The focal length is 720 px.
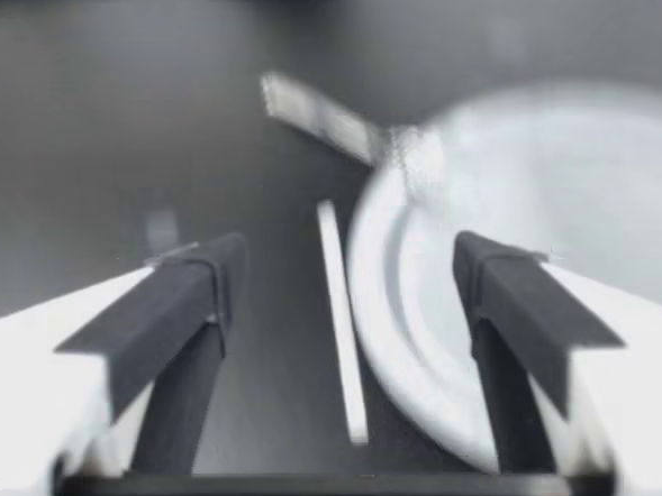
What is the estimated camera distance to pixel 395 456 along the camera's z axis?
36.5 cm

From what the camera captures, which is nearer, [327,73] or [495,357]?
[495,357]

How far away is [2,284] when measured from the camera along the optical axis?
469 millimetres

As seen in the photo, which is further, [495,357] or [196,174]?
[196,174]

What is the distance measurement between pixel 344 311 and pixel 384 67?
21.8 centimetres

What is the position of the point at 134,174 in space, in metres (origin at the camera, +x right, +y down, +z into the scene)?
(-0.140, -0.052, 0.510)

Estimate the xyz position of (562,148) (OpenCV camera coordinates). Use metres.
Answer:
(0.150, -0.065, 0.465)

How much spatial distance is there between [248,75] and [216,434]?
29.1 centimetres

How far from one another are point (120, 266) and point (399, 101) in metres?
0.226

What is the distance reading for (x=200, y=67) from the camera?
57.2cm

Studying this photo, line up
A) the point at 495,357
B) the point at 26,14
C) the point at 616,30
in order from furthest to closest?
the point at 26,14
the point at 616,30
the point at 495,357

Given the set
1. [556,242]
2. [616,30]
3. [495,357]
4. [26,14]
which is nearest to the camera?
[495,357]

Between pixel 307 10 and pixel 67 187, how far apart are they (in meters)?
0.245

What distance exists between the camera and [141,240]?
471mm

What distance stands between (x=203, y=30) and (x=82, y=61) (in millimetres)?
105

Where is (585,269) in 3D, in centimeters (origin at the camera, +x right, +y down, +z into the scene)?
(14.4, 1.2, 40.5)

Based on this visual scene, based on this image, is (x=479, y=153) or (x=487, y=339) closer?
(x=487, y=339)

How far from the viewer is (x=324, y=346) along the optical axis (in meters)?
0.406

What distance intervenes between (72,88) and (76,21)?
92 millimetres

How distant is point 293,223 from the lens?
462 mm

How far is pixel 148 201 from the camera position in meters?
0.492

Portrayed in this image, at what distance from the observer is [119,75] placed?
0.581 m

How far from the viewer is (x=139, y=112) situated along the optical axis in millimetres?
550
